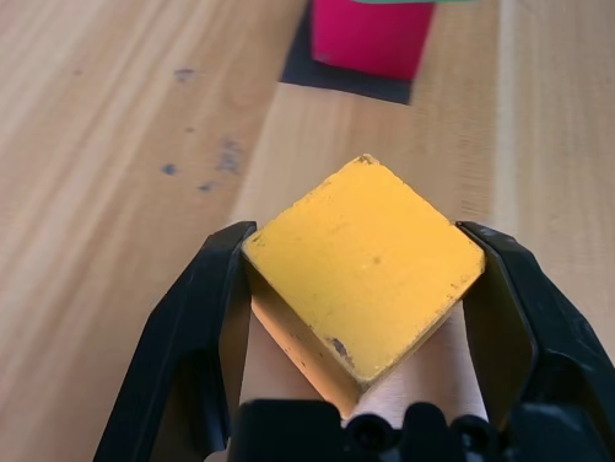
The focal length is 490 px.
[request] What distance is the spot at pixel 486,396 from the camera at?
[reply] 9.6 centimetres
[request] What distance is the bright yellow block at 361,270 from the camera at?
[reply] 9.4 centimetres
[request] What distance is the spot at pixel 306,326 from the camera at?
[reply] 9.0 centimetres
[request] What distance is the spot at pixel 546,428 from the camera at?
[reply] 6.2 centimetres
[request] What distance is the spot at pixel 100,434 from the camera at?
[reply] 11.7 centimetres
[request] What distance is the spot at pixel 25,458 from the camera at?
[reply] 11.4 centimetres
